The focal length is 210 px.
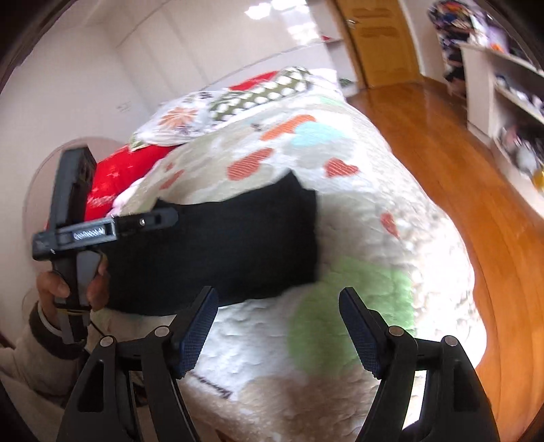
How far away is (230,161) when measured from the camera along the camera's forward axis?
393 mm

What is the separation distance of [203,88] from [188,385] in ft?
8.222

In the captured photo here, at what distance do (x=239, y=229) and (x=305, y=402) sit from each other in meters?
0.181

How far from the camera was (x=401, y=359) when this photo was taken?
0.052 metres

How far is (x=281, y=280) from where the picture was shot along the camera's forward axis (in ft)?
0.559

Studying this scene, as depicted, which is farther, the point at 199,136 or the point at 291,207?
the point at 199,136

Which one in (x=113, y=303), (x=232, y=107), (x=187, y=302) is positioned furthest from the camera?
(x=232, y=107)

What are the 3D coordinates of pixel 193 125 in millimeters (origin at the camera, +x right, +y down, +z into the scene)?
(-354, -464, 758)

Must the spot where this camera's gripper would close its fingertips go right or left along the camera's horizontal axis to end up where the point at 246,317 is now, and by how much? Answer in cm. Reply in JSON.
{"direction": "left", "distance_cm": 2.6}

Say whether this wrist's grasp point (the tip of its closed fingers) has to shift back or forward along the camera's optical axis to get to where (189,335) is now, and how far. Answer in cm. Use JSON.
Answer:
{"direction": "back", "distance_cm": 5.9}

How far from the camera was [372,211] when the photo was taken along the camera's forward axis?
184 mm

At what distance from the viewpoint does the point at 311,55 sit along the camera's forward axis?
1461 mm

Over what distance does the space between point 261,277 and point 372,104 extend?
7.403ft

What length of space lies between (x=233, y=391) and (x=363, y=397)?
0.095 meters

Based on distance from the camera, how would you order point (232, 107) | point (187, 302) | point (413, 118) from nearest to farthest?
point (187, 302) < point (232, 107) < point (413, 118)

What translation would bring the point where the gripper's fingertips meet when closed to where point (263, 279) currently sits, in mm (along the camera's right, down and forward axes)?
(-12, 2, 48)

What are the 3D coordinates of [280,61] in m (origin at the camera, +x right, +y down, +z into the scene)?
(0.038, -1.706, 1.537)

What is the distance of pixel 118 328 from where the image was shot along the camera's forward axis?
0.727 ft

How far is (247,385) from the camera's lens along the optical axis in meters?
0.125

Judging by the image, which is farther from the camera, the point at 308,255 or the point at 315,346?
the point at 308,255

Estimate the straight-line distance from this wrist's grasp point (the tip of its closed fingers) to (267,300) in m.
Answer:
0.040

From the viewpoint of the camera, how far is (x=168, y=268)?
9.55 inches

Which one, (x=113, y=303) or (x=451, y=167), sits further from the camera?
(x=451, y=167)

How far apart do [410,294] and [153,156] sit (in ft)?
3.441

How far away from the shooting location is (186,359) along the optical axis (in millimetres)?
63

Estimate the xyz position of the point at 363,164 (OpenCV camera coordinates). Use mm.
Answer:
(114, -93, 249)

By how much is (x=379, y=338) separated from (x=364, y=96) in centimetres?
262.2
